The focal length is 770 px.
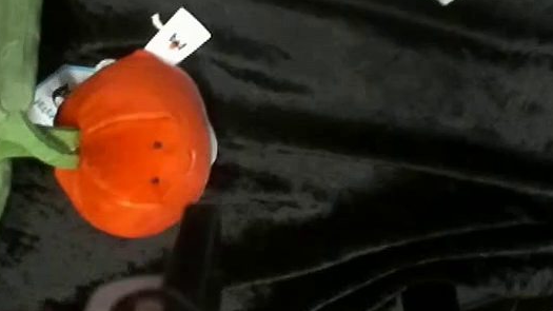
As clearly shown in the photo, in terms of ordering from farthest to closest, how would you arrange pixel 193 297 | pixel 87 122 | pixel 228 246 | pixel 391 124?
pixel 228 246 > pixel 391 124 > pixel 87 122 > pixel 193 297

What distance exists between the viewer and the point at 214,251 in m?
0.14

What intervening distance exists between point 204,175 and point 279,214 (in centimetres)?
7.1

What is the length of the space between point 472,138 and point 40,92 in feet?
0.72

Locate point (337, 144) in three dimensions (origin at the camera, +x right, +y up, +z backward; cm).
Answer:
(3.1, 0.6, -39.3)

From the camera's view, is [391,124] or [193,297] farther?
[391,124]

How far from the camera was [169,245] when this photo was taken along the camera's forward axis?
429mm

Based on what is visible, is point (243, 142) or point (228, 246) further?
point (228, 246)

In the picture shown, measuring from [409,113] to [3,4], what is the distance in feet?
0.65

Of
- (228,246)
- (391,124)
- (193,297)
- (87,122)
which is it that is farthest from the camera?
(228,246)

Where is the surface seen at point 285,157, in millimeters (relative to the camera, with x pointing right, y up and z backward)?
(5, -1, -398)

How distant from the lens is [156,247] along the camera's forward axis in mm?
431

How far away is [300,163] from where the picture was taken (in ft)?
1.31

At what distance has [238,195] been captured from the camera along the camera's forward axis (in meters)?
0.41

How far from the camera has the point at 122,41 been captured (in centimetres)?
37.3

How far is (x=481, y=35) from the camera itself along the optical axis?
0.36m

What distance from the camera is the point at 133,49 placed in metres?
0.38

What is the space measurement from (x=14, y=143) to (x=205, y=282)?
0.23m

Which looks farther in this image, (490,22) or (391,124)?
(391,124)

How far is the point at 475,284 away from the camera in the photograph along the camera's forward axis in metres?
0.39

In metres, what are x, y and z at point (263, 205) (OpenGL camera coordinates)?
(-0.007, -0.026, -0.413)

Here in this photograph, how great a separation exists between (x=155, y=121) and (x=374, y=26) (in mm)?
115

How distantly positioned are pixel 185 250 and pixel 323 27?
0.25 meters
